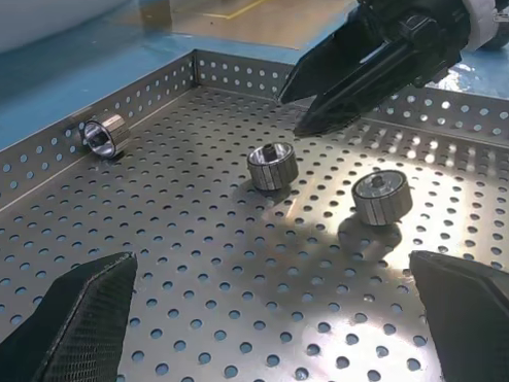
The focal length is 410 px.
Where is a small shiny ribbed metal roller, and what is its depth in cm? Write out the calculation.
Pixel: (383, 196)
Edge pixels: (356, 205), (410, 191)
Apparent size = sqrt((410 - 356)**2 + (205 - 191)**2) = 56 px
Actual size ~ 3.3 cm
Depth = focal length * actual size / apparent size = 410 * 3.3 / 56 = 24.2 cm
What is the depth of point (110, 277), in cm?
8.6
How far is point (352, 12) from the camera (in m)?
0.258
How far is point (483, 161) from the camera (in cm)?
32.2
